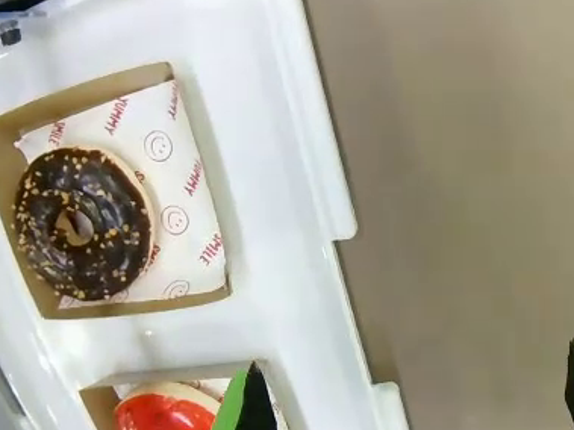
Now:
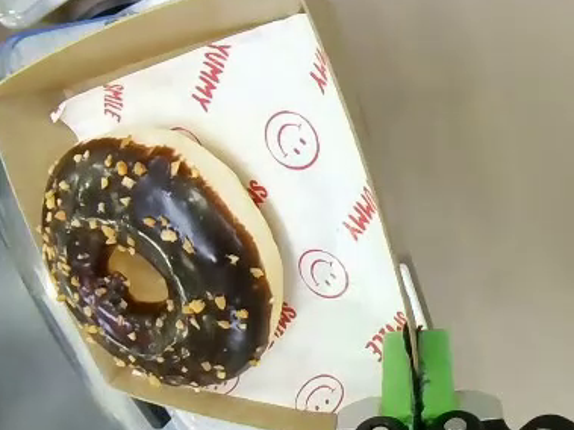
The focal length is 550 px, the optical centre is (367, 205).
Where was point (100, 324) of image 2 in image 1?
moved
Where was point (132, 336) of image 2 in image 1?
moved
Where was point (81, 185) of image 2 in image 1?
moved
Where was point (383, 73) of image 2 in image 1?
[385, 126]
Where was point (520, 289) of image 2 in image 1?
[531, 404]
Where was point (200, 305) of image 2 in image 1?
moved
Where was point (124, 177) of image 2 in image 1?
moved
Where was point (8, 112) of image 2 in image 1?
moved
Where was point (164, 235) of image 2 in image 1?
moved
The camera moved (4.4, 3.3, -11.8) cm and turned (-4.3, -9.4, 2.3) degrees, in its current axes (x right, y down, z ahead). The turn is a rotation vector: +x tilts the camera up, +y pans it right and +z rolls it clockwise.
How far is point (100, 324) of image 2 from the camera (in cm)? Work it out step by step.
Match in image 1: it moved, so can't triangulate
Depth: about 16.1 cm
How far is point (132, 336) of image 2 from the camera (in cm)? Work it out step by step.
Match in image 1: it moved, so can't triangulate
Depth: about 15.9 cm
